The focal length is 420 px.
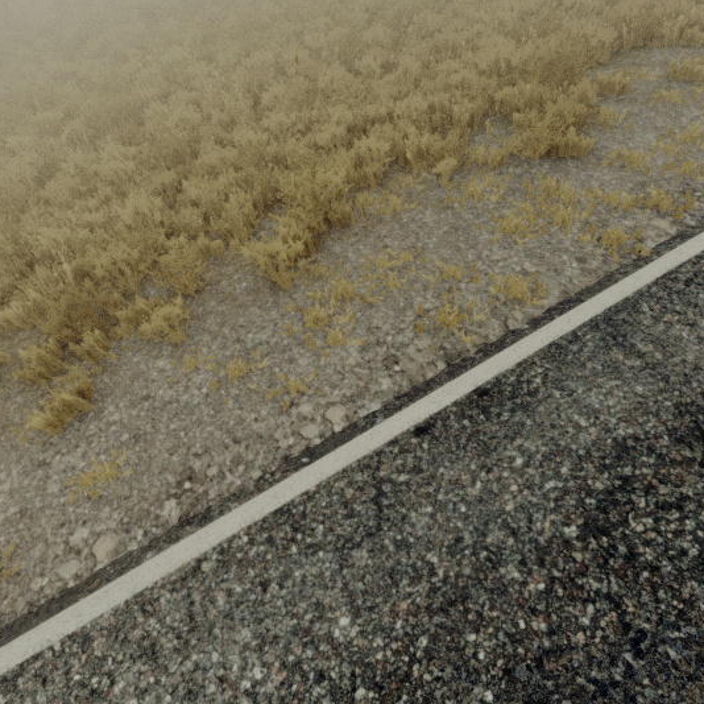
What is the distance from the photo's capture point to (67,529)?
323cm

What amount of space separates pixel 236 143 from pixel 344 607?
6.64 m

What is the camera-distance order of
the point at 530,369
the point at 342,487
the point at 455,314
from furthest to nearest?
the point at 455,314 → the point at 530,369 → the point at 342,487

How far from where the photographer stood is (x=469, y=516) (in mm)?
2826

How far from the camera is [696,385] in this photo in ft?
10.5

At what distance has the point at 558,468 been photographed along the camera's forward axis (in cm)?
295

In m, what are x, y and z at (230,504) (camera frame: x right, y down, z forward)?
(-0.91, 1.12, 3.12)

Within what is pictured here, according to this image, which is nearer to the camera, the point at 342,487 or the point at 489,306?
the point at 342,487

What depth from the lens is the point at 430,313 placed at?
13.2 feet

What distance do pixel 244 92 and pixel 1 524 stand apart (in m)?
8.13

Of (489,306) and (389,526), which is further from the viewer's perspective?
(489,306)

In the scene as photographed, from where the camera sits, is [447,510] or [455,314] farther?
[455,314]

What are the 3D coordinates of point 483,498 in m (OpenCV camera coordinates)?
(0.86, 0.96, 2.88)

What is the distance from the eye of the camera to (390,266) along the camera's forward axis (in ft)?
15.2

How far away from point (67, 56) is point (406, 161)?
1145 cm

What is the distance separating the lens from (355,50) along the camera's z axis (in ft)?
27.0

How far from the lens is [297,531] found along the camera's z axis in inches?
114

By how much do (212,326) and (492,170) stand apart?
3.99 m

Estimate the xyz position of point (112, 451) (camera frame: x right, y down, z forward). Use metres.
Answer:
(-2.09, 0.86, 3.61)

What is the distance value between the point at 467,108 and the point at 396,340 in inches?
166

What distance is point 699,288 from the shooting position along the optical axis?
3795mm

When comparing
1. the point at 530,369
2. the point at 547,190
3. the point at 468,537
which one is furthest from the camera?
the point at 547,190

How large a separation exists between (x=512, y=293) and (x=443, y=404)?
58.9 inches
